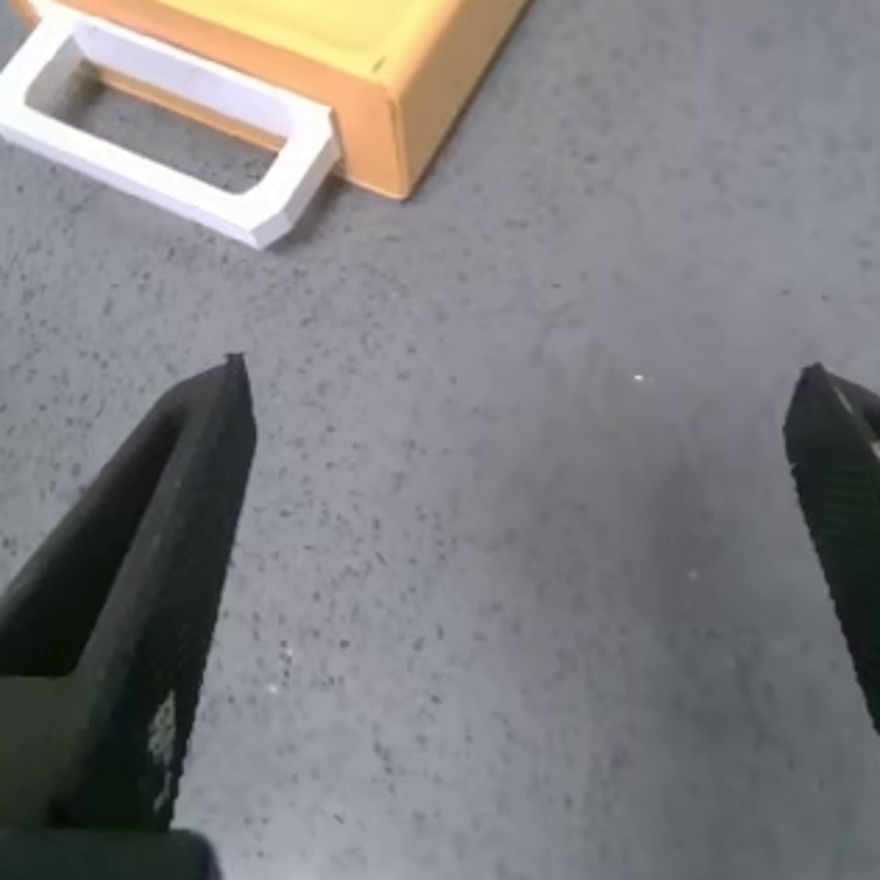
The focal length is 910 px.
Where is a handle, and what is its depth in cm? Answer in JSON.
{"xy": [76, 40], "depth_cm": 39.5}
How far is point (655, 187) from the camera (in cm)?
40.1
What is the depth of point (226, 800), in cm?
31.9
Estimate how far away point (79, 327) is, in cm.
38.9
